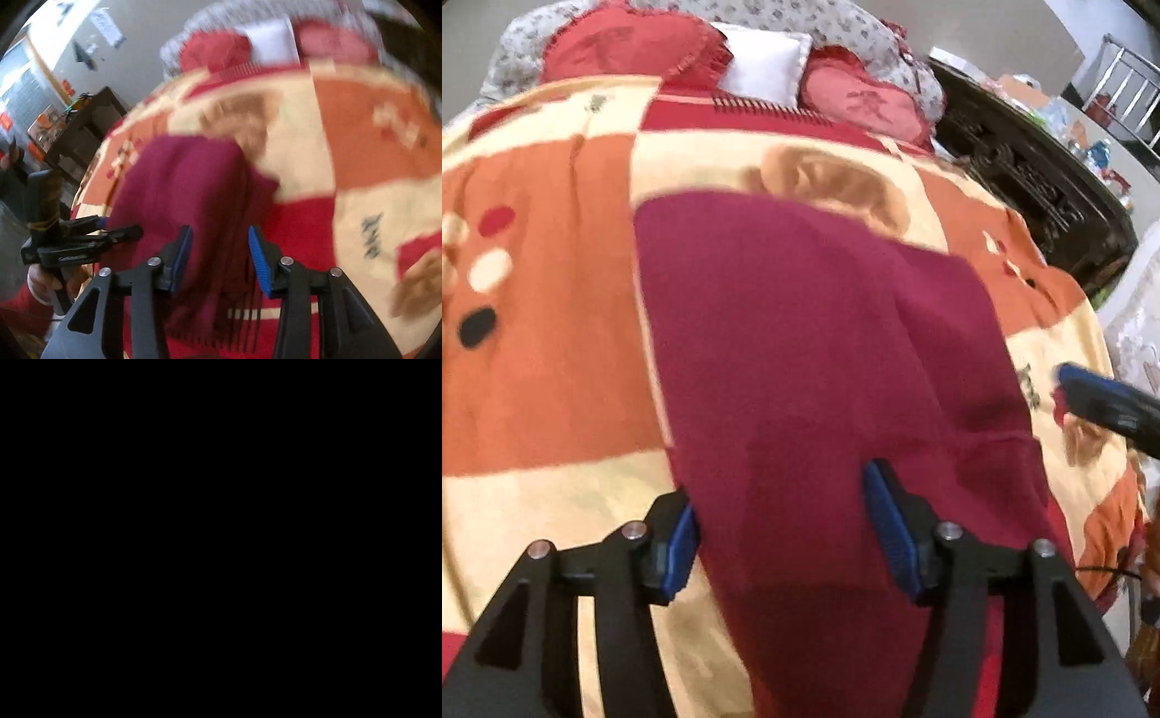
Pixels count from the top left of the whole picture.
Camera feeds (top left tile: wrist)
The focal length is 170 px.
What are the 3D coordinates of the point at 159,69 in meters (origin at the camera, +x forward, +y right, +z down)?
(1.165, -0.542, -1.014)

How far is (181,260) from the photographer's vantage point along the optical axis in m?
0.083

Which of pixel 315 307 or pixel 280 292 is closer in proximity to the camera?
pixel 280 292

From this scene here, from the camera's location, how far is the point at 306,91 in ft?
0.773

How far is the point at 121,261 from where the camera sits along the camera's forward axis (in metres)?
0.172

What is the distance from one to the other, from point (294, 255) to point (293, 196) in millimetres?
70

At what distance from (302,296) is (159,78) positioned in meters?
1.676

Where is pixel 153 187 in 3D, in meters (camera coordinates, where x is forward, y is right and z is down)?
(0.201, -0.085, 0.002)

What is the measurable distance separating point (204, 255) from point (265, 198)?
0.314ft

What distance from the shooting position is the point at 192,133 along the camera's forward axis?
0.314m

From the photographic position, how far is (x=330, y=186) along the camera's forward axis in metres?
0.177

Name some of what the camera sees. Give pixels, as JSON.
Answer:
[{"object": "dark side table", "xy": [80, 127]}]

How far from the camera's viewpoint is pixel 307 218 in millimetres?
175

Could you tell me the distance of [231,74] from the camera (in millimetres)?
388

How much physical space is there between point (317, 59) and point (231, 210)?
778 millimetres

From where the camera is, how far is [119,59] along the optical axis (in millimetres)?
1053

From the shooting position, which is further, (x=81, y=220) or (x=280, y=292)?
(x=81, y=220)

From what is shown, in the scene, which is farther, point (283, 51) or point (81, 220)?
point (283, 51)
